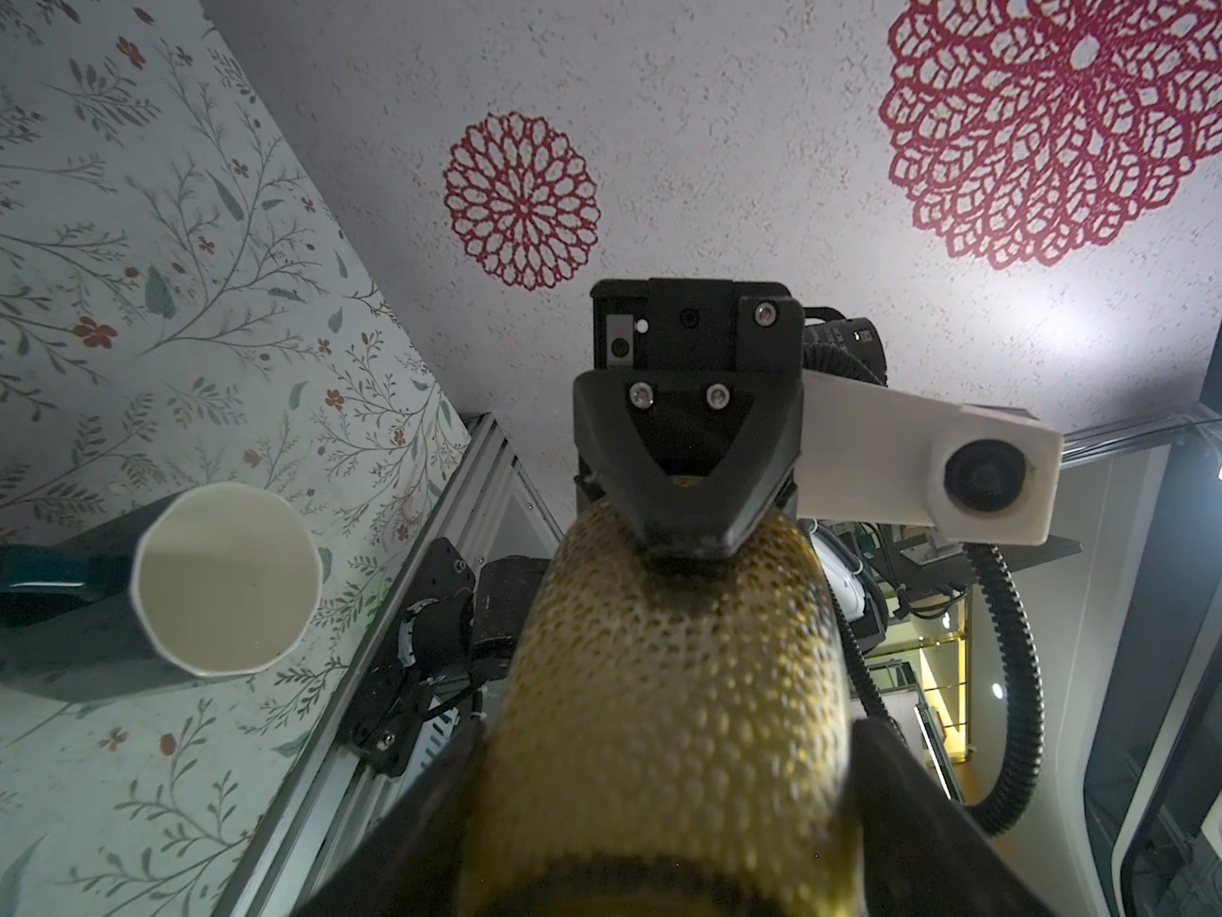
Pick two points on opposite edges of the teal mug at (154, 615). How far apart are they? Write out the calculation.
Physical size ≈ 7.1 cm
Opposite edges: (136, 510), (167, 687)
Size in the image = √((167 - 136)² + (687 - 510)²) = 180 px
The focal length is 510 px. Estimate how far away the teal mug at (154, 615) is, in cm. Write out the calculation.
Distance = focal length × physical size / size in the image = 510 × 7.1 / 180 = 20.1 cm
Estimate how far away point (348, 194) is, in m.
0.563
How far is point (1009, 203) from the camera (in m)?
0.568
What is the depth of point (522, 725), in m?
0.077
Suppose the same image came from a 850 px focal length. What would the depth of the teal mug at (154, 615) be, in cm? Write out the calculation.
Distance = focal length × physical size / size in the image = 850 × 7.1 / 180 = 33.5 cm
